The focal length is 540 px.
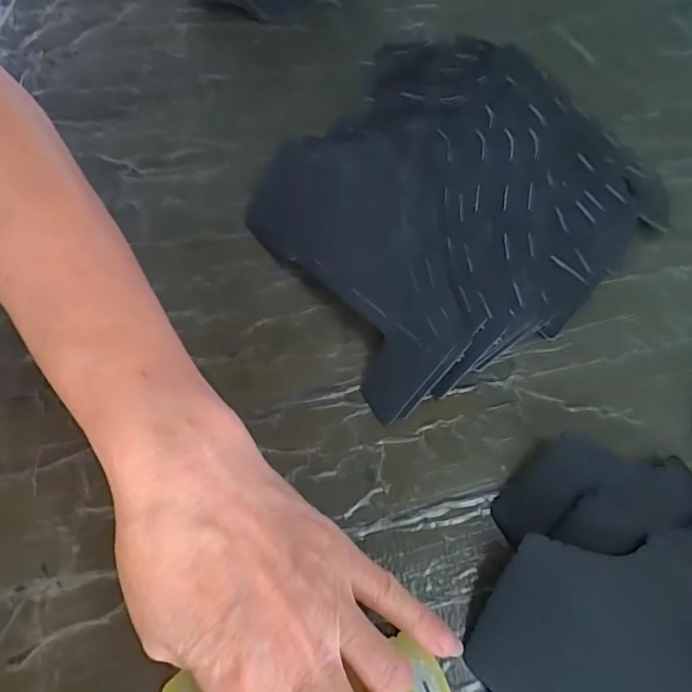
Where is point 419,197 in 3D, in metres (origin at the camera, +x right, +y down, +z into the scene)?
(0.046, -0.092, 0.332)

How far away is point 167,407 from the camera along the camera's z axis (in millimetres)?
191

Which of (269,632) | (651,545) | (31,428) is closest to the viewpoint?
(269,632)

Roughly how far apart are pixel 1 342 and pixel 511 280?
297mm

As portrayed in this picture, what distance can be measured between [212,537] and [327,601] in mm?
49

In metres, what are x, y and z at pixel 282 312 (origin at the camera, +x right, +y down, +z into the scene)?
(-0.039, -0.021, 0.332)

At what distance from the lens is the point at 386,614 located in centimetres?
21.3

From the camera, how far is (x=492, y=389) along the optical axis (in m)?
0.316

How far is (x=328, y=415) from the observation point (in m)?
0.299

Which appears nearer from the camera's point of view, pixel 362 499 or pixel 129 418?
pixel 129 418

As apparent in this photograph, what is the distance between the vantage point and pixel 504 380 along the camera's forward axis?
31.9 centimetres

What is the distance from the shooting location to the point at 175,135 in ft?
1.362

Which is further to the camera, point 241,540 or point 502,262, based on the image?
point 502,262

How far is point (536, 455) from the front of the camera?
0.960ft

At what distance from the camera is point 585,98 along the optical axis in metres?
0.444

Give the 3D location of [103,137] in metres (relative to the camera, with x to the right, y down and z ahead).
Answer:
(-0.185, -0.159, 0.408)

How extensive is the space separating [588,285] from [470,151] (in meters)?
0.115

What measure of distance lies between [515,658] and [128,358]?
0.688ft

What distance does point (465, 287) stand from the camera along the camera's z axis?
32.1 cm

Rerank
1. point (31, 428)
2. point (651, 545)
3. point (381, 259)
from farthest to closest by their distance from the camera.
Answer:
point (381, 259) > point (31, 428) > point (651, 545)

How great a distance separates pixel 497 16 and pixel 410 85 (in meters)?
0.300

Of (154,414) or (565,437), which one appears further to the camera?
(565,437)

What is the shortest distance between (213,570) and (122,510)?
0.038 metres
